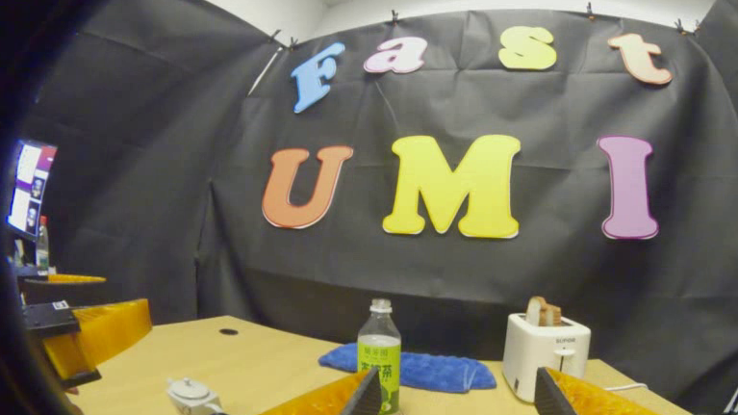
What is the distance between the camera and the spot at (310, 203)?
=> 0.994 m
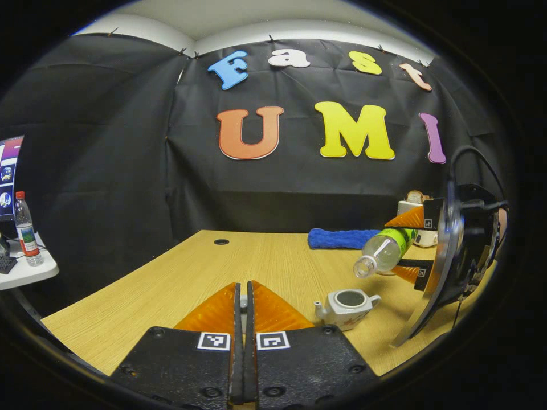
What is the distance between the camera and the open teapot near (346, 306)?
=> 0.175 m
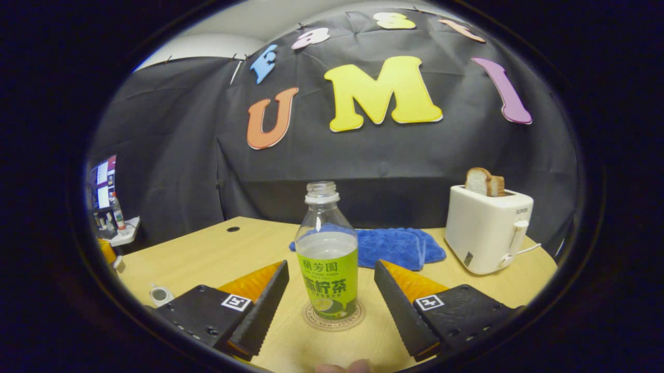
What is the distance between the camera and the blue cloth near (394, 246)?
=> 0.346 m
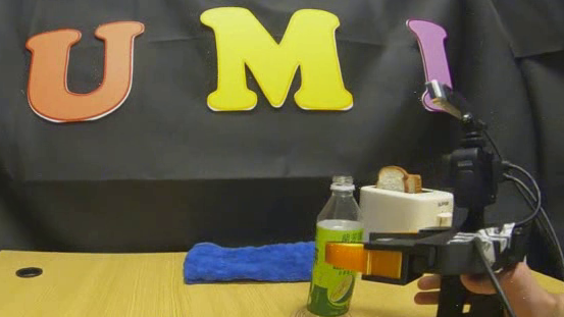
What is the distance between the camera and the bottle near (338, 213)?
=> 0.369 m
